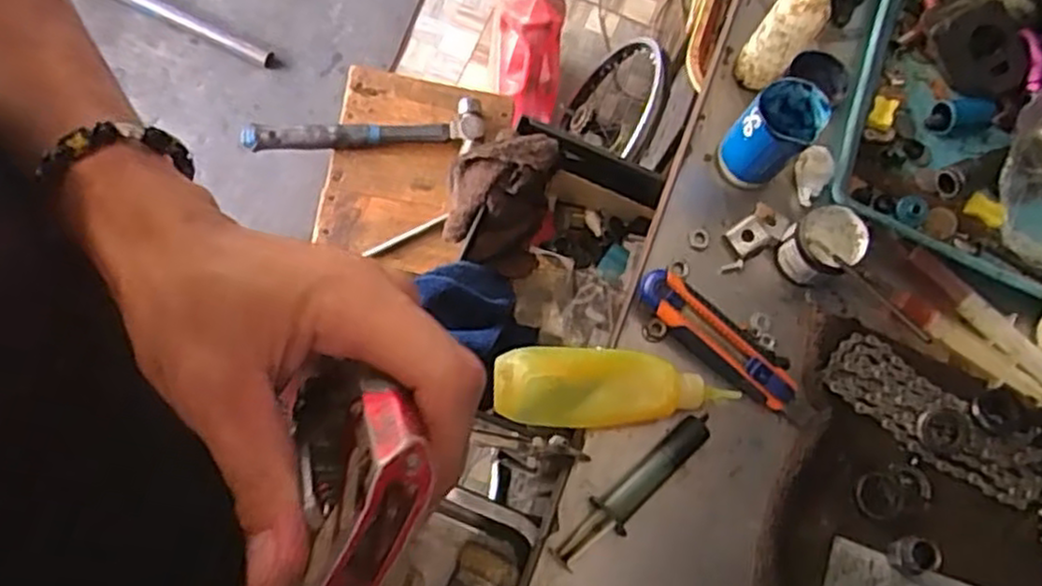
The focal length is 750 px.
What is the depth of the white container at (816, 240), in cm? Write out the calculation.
Edge pixels: (856, 214), (789, 281)
Real span ~ 7.4 cm
Span in pixels = sqrt((856 - 789)**2 + (281 - 214)**2) = 95 px
Distance = focal length * real span / span in pixels = 750 * 7.4 / 95 = 58.4 cm
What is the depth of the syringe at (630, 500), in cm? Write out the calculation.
Edge pixels: (556, 559), (709, 430)
Real span ~ 14.3 cm
Span in pixels = sqrt((709 - 556)**2 + (559 - 430)**2) = 200 px
Distance = focal length * real span / span in pixels = 750 * 14.3 / 200 = 53.6 cm
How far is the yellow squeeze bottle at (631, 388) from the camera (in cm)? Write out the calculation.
Edge pixels: (492, 385), (741, 394)
Real span ~ 18.4 cm
Span in pixels = sqrt((741 - 492)**2 + (394 - 385)**2) = 249 px
Distance = focal length * real span / span in pixels = 750 * 18.4 / 249 = 55.4 cm
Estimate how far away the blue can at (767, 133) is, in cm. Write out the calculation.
Edge pixels: (726, 179), (818, 87)
Real span ~ 10.3 cm
Span in pixels = sqrt((818 - 726)**2 + (179 - 87)**2) = 130 px
Distance = focal length * real span / span in pixels = 750 * 10.3 / 130 = 59.4 cm
